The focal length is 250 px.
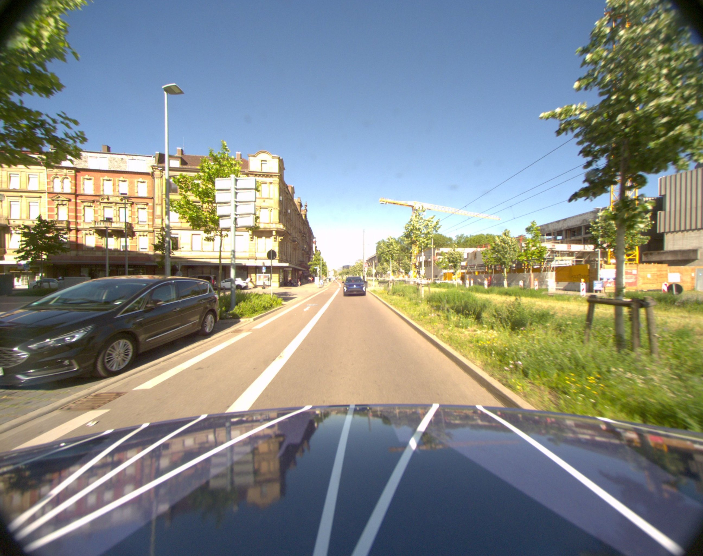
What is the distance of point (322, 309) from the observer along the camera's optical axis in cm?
1283

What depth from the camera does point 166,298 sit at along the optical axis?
5.52 meters

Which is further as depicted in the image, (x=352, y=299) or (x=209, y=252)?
(x=209, y=252)

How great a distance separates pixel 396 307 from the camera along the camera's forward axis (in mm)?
12049

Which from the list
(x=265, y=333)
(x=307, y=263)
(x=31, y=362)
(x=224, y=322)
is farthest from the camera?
(x=307, y=263)

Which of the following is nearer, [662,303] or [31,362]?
[31,362]

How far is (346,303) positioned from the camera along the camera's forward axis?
49.3 feet

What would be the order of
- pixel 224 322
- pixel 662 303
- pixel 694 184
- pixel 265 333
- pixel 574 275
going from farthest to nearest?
pixel 694 184 > pixel 574 275 > pixel 662 303 > pixel 224 322 > pixel 265 333

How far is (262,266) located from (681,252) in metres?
62.4

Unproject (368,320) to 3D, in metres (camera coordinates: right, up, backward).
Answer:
(0.59, -1.51, -9.45)

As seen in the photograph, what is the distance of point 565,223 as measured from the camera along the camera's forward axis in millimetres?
58896

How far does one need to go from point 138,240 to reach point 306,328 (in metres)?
37.5

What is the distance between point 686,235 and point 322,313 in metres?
58.4

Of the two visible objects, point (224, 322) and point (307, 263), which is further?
point (307, 263)

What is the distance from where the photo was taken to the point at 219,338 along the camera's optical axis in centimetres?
717

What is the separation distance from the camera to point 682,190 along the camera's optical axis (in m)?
37.4

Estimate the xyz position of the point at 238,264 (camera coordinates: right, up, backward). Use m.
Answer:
(-15.28, 2.25, -33.04)

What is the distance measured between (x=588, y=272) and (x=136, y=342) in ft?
124

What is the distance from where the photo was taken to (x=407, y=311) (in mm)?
10503

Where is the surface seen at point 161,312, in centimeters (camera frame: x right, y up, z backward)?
(-396, -65, -511)

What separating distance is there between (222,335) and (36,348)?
14.2ft

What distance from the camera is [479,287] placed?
23972 mm

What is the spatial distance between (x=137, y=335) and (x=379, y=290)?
728 inches
